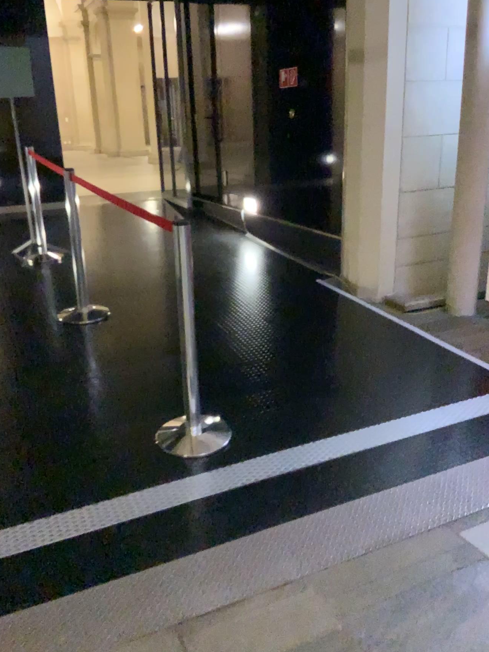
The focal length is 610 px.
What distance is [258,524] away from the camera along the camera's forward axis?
89.5 inches

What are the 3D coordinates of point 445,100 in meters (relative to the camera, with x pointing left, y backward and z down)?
(-1.53, -4.60, -1.71)

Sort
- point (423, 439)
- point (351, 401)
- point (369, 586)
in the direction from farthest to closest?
point (351, 401) > point (423, 439) > point (369, 586)

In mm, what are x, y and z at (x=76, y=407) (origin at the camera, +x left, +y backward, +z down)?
(850, -3070, 413)

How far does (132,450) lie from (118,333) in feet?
4.21

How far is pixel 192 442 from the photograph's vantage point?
2.77m

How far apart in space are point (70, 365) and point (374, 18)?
3.13m

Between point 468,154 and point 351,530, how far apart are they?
2920 millimetres

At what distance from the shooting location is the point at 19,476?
2537mm

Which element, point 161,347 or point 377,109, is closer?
point 161,347

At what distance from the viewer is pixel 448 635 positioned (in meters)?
1.80

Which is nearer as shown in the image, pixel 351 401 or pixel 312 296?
pixel 351 401

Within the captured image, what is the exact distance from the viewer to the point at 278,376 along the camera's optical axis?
3412 mm

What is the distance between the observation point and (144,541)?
2179 millimetres

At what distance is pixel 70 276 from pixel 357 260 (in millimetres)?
2197

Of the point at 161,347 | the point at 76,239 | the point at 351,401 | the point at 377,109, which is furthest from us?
the point at 377,109

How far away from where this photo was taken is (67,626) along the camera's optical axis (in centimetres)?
184

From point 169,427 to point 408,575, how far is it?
51.1 inches

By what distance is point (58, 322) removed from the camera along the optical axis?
397 centimetres

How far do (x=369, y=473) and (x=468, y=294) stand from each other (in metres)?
2.29

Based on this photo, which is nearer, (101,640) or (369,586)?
(101,640)

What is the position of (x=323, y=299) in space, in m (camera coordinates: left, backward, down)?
(-0.59, -4.54, -0.20)

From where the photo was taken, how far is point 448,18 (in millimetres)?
4418
